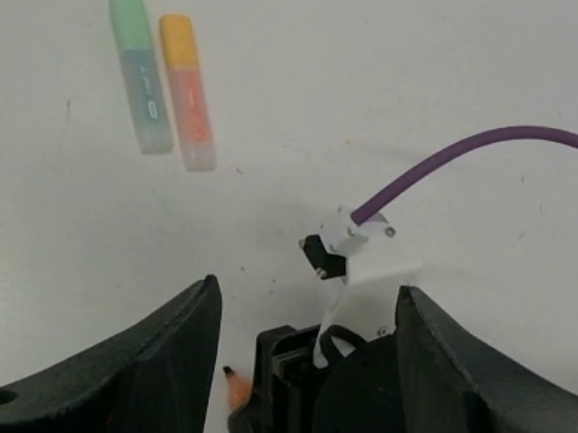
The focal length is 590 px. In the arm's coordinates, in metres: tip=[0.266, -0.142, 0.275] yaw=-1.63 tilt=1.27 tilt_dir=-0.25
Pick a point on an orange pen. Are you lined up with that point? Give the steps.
Orange pen: at (189, 107)
Spot straight below the gripper: (101, 372)
Error right in the picture ≈ 0.033 m
Error up in the picture ≈ 0.189 m
Picture right, in the arm's axes = (cos(yaw), sin(yaw)) = (cos(-1.63), sin(-1.63)) = (-0.059, -0.998)
Picture up, in the arm's axes = (-sin(yaw), cos(yaw)) = (0.998, -0.059)
Move = error right · picture right + error up · picture up = 0.033 · (-0.059, -0.998) + 0.189 · (0.998, -0.059) = (0.187, -0.044) m
Goal = tip + move = (0.266, -0.142) + (0.187, -0.044) = (0.453, -0.186) m
Distance to move = √(0.187² + (-0.044)²) = 0.192 m
Lined up (within 0.02 m)? 0.192 ≥ 0.02, so no
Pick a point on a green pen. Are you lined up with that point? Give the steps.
Green pen: at (130, 18)
Spot straight below the gripper: (101, 372)
Error right in the picture ≈ -0.018 m, after correcting for the viewing angle (in raw pixels, the point is right of the landing spot)
Error up in the picture ≈ 0.244 m
Picture right, in the arm's axes = (cos(yaw), sin(yaw)) = (cos(-1.63), sin(-1.63)) = (-0.059, -0.998)
Picture up, in the arm's axes = (-sin(yaw), cos(yaw)) = (0.998, -0.059)
Move = error right · picture right + error up · picture up = -0.018 · (-0.059, -0.998) + 0.244 · (0.998, -0.059) = (0.245, 0.004) m
Goal = tip + move = (0.266, -0.142) + (0.245, 0.004) = (0.511, -0.138) m
Distance to move = √(0.245² + 0.004²) = 0.245 m
Lined up (within 0.02 m)? 0.245 ≥ 0.02, so no
